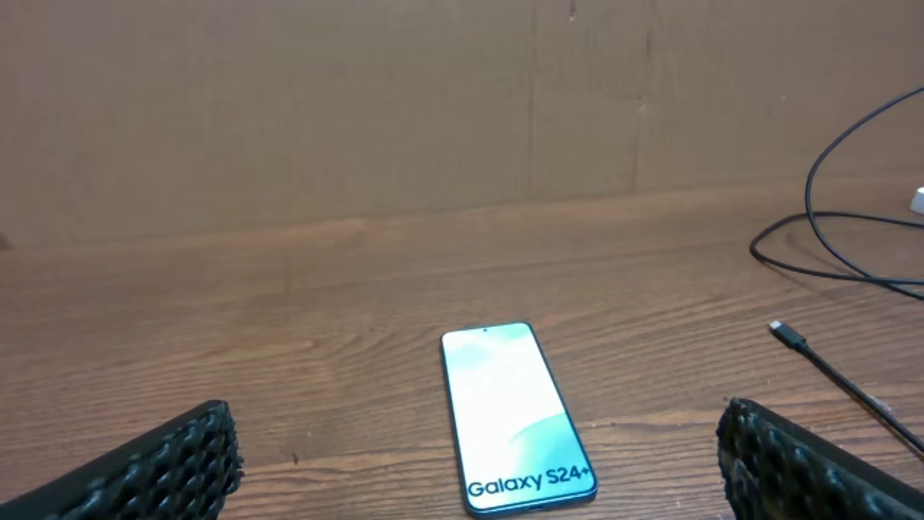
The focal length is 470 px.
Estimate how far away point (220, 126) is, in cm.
55.6
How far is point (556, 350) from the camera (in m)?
0.373
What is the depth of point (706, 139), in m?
0.632
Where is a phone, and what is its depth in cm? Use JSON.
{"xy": [524, 462], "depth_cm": 27.5}
